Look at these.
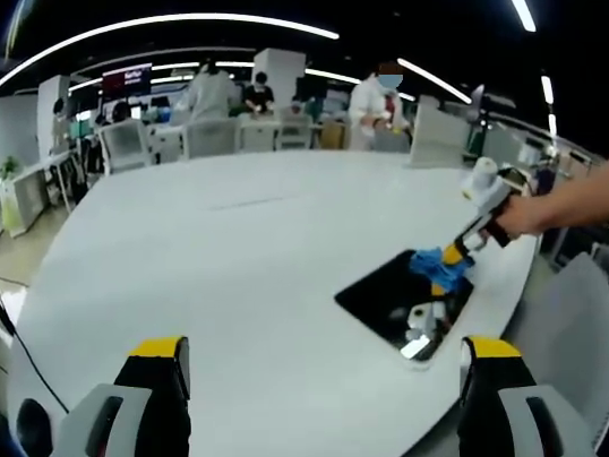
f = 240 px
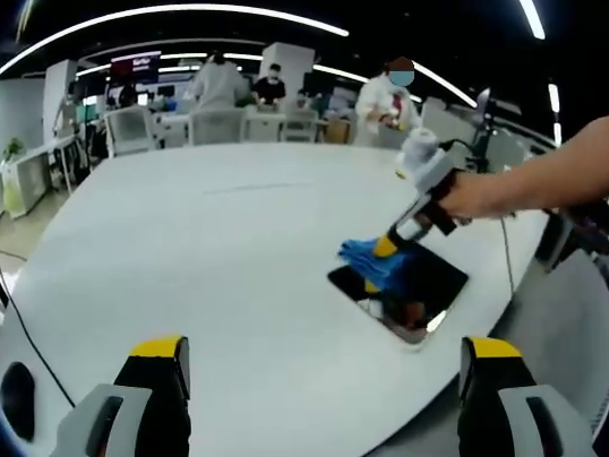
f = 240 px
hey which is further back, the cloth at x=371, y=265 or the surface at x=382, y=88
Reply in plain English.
Between the cloth at x=371, y=265 and the surface at x=382, y=88, the greater distance from the camera belongs to the surface at x=382, y=88.
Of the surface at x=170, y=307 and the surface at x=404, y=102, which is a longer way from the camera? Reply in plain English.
Between the surface at x=170, y=307 and the surface at x=404, y=102, the one lying at greater depth is the surface at x=404, y=102.
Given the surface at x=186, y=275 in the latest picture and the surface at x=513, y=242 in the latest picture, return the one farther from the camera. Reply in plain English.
When the surface at x=186, y=275 in the latest picture and the surface at x=513, y=242 in the latest picture are compared by camera distance, the farther is the surface at x=513, y=242 in the latest picture.
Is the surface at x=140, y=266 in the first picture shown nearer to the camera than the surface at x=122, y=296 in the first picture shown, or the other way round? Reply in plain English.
Of the surface at x=122, y=296 in the first picture shown and the surface at x=140, y=266 in the first picture shown, the one in front from the camera's view is the surface at x=122, y=296 in the first picture shown.
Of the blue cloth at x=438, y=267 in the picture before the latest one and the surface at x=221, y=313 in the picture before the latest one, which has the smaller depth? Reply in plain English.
The nearer to the camera, of the blue cloth at x=438, y=267 in the picture before the latest one and the surface at x=221, y=313 in the picture before the latest one, is the surface at x=221, y=313 in the picture before the latest one.
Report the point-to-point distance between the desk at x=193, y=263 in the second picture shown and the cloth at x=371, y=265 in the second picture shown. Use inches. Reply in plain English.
The Euclidean distance from the desk at x=193, y=263 in the second picture shown to the cloth at x=371, y=265 in the second picture shown measures 10.8 inches.
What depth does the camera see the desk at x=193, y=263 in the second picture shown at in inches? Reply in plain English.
The desk at x=193, y=263 in the second picture shown has a depth from the camera of 13.2 inches.
